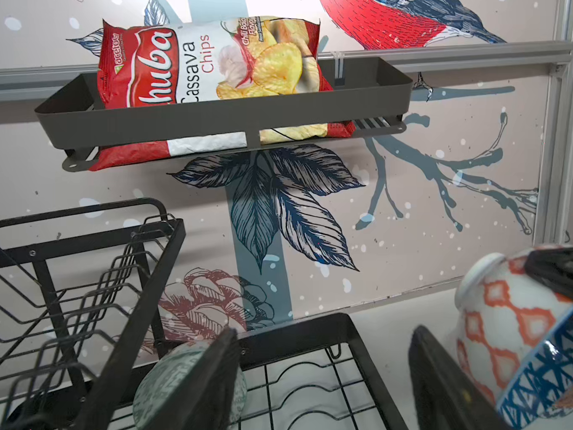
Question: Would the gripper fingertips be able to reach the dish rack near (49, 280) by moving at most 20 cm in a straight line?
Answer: Nope.

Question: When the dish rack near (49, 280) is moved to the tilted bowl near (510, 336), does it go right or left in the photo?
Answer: Right.

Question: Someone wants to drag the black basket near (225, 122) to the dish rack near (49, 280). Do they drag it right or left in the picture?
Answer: Left.

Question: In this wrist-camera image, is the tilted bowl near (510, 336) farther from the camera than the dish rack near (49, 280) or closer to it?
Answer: Closer.

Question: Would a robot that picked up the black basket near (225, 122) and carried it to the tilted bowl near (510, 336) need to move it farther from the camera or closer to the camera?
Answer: Closer.

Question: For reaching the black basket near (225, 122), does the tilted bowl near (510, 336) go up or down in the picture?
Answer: Up.

